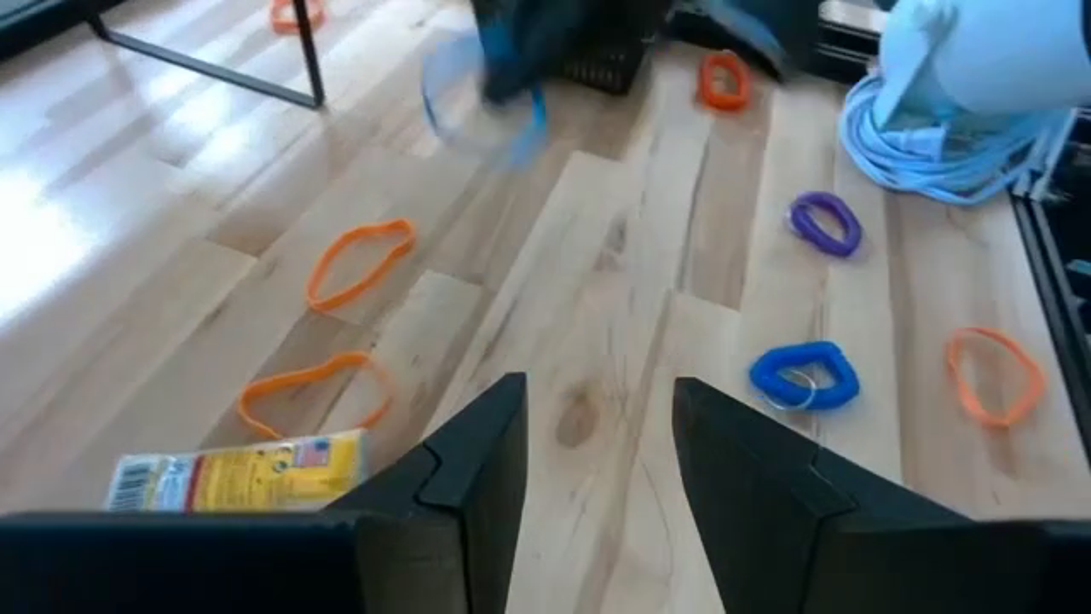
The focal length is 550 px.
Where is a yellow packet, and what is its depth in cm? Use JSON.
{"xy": [290, 474], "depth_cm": 21.5}
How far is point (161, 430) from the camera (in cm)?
24.5
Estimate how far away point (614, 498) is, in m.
0.24
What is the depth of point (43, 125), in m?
0.36
